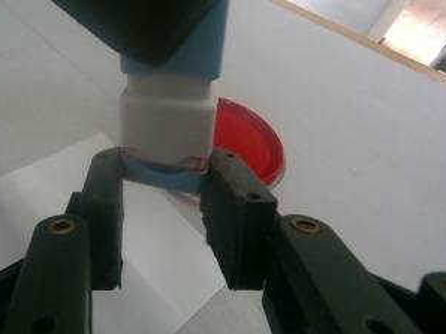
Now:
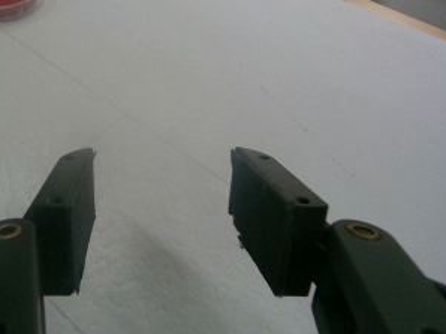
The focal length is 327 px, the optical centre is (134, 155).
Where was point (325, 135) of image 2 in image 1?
out of view
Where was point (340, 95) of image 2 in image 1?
out of view
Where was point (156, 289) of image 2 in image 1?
out of view
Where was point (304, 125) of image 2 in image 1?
out of view
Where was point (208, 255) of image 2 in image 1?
out of view
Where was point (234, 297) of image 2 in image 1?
out of view
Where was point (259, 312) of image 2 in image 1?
out of view
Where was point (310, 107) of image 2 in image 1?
out of view
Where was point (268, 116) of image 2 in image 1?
out of view
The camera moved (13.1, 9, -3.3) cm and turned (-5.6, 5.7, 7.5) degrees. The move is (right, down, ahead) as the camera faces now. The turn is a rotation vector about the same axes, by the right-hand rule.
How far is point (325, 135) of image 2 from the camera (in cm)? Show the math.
In image 1: out of view, so can't triangulate
Estimated depth ≈ 19.3 cm
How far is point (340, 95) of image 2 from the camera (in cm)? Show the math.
In image 1: out of view, so can't triangulate
Estimated depth ≈ 22.2 cm
